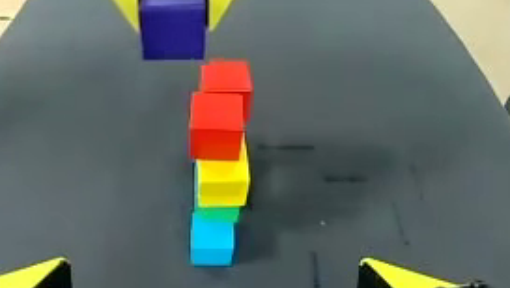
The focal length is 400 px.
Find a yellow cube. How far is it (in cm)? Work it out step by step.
Location: (223, 182)
Opposite edges: (197, 172), (249, 172)
Size in the image = 249 - 197 = 52 px
Real size: about 3.1 cm
Distance = focal length * real size / size in the image = 400 * 3.1 / 52 = 23.8 cm
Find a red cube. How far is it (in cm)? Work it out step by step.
Location: (213, 122)
Opposite edges: (216, 94), (216, 159)
Size in the image = 159 - 94 = 65 px
Real size: about 3.9 cm
Distance = focal length * real size / size in the image = 400 * 3.9 / 65 = 24.0 cm
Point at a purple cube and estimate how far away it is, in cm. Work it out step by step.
Location: (172, 8)
Opposite edges: (141, 19), (206, 19)
Size in the image = 206 - 141 = 65 px
Real size: about 3.0 cm
Distance = focal length * real size / size in the image = 400 * 3.0 / 65 = 18.5 cm
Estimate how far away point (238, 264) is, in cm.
28.6
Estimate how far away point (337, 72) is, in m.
0.453
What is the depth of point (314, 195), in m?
0.334
